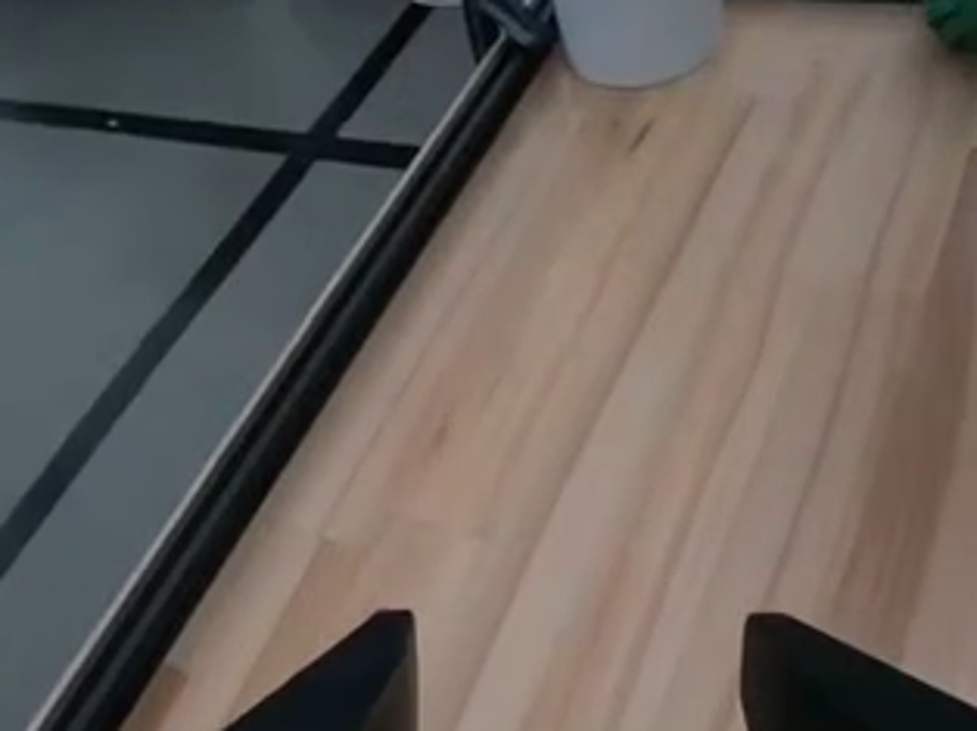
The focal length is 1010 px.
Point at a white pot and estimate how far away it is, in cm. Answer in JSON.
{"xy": [636, 1], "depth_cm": 52.8}
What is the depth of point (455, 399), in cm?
46.7
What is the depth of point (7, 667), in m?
1.481
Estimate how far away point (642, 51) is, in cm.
55.2
